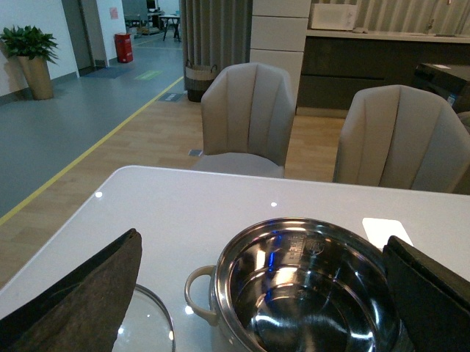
How much lateral travel brings the tool tip in line with the lid at column 145, row 330 in mm? Answer in a sentence.
The horizontal offset in the image from the tool tip to the lid at column 145, row 330 is 140 millimeters left.
Report the distance the lid at column 145, row 330 lies ahead of the fingertips along the gripper's heading. Measure in mm. Answer in a sentence.
Counting only the direction the gripper points, the lid at column 145, row 330 is ahead of the jaw tips by 187 millimeters.
